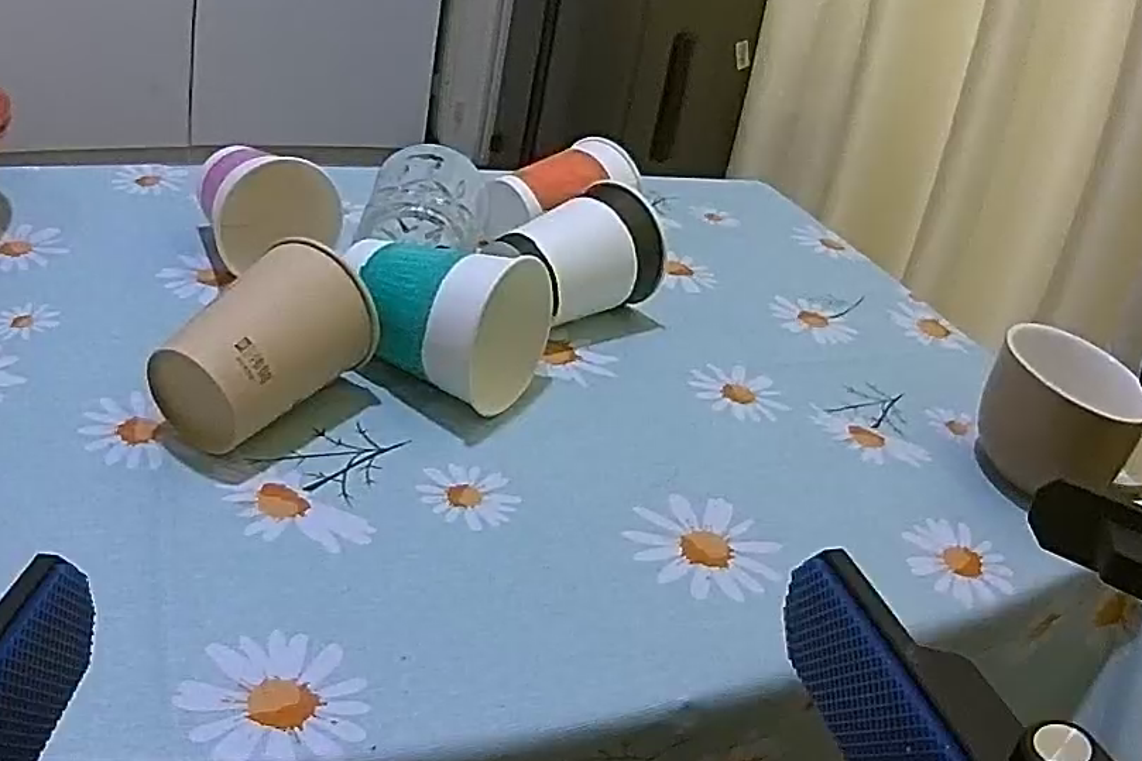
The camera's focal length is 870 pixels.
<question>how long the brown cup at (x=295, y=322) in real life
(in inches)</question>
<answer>4.0 inches end to end.</answer>
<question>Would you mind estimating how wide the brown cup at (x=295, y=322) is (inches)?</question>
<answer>Looks like 2.2 inches.</answer>
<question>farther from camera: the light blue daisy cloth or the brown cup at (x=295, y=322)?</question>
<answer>That would be the brown cup.</answer>
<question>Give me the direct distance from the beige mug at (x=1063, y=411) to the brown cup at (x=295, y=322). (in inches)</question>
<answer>About 14.7 inches, straight-line.</answer>
